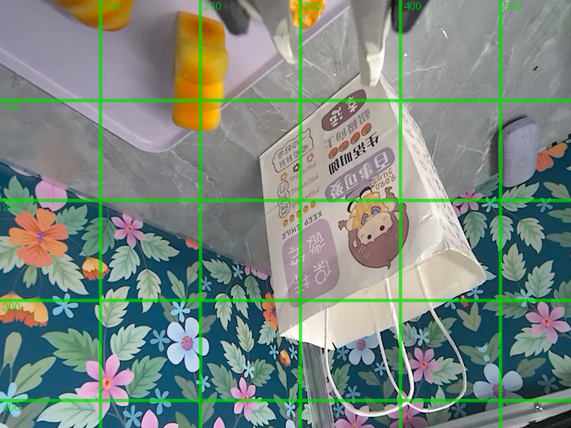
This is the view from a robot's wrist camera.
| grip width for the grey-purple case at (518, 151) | 7.7 cm |
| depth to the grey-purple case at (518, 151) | 64.8 cm |
